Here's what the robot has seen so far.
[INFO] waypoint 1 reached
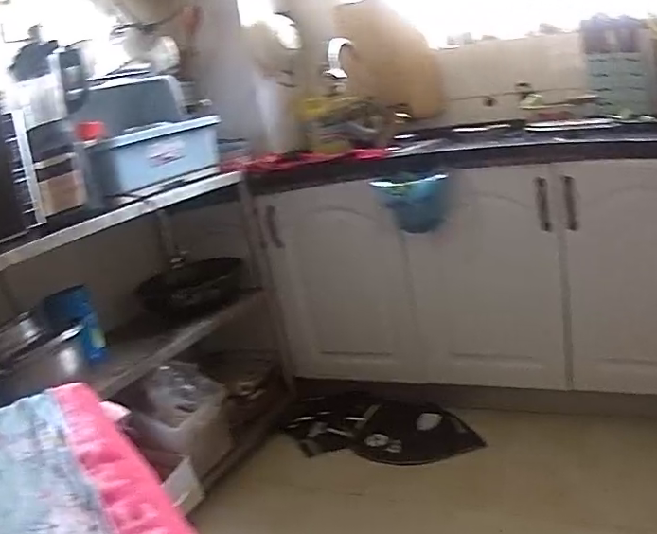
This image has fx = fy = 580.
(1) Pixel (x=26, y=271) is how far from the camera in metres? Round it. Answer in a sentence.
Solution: Pixel (x=26, y=271) appears at a camera distance of 1.4 meters.
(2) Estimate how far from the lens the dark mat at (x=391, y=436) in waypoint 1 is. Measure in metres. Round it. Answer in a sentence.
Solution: The z-distance from the camera to the dark mat at (x=391, y=436) in waypoint 1 is 1.5 meters.
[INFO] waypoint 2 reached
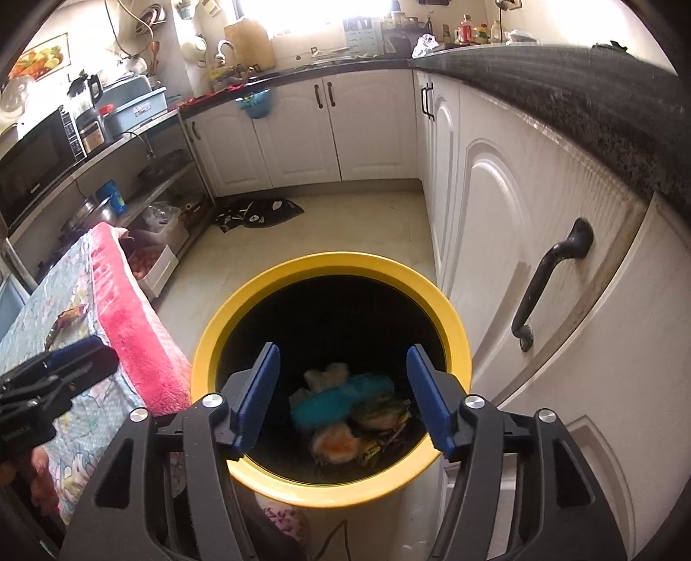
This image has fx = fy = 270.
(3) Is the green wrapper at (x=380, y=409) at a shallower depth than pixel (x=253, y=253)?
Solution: yes
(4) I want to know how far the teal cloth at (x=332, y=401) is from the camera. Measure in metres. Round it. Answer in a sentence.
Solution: The camera's distance to the teal cloth at (x=332, y=401) comes out to 0.4 meters.
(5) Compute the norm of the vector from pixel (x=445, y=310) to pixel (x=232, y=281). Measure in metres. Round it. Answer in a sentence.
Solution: As the crow flies, pixel (x=445, y=310) to pixel (x=232, y=281) is 1.1 meters.
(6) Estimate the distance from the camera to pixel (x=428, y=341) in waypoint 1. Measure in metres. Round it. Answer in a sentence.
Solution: Relative to the camera, pixel (x=428, y=341) in waypoint 1 sits at a depth of 1.6 meters.
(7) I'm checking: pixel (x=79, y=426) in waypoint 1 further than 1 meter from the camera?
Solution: no
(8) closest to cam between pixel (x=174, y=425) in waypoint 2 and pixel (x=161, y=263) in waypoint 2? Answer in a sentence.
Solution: Measured from the camera, the closer of pixel (x=174, y=425) in waypoint 2 and pixel (x=161, y=263) in waypoint 2 is pixel (x=174, y=425) in waypoint 2.
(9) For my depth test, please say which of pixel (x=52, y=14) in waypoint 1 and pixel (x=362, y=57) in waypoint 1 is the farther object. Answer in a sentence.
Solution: Of pixel (x=52, y=14) in waypoint 1 and pixel (x=362, y=57) in waypoint 1, the more distant from the viewpoint is pixel (x=362, y=57) in waypoint 1.
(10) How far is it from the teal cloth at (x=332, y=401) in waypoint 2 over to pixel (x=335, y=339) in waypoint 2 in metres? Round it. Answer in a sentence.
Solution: The segment joining the teal cloth at (x=332, y=401) in waypoint 2 and pixel (x=335, y=339) in waypoint 2 has a length of 0.1 meters.
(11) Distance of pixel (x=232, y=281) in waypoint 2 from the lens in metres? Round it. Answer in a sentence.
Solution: The camera is separated from pixel (x=232, y=281) in waypoint 2 by 1.1 meters.
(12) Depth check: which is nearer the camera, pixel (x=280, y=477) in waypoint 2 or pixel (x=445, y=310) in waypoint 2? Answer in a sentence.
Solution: Out of pixel (x=280, y=477) in waypoint 2 and pixel (x=445, y=310) in waypoint 2, closest to the camera is pixel (x=280, y=477) in waypoint 2.
